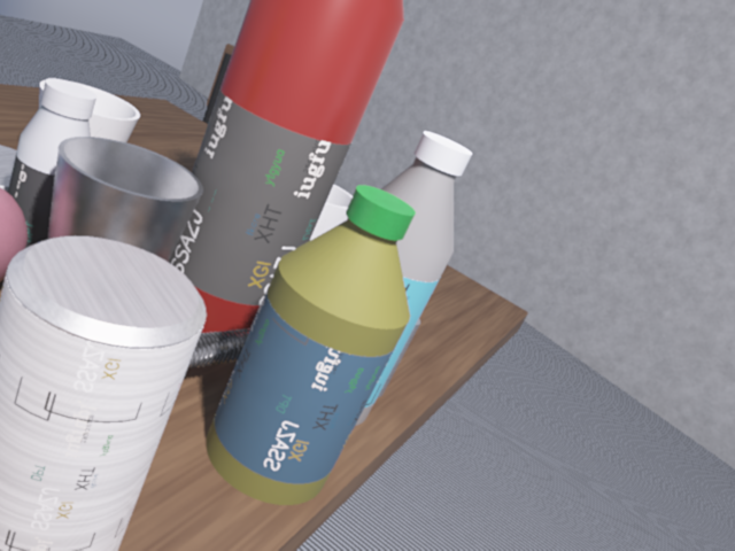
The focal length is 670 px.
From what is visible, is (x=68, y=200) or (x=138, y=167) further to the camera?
(x=138, y=167)

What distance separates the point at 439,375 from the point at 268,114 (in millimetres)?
267

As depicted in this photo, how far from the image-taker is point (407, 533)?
1787 mm

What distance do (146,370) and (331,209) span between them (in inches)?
13.61

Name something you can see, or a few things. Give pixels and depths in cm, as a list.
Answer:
- bottle (314,355): 30.4 cm
- can (72,396): 20.1 cm

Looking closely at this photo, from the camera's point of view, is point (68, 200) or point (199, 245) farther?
point (199, 245)

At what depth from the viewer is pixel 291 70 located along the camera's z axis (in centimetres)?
36.6

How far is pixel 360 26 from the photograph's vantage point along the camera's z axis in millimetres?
363

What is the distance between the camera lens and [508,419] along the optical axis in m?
2.612

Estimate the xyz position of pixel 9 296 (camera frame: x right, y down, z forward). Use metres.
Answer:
(-0.110, 0.007, 0.199)

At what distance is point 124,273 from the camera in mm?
227

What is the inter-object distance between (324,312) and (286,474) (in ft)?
0.298

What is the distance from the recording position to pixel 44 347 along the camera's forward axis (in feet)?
0.640

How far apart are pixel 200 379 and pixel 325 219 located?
19.0 centimetres

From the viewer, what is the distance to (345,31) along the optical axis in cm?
36.1

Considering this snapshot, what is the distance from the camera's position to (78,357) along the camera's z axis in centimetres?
19.6

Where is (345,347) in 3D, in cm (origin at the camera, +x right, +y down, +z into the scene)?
(-1.0, 3.2, 30.3)
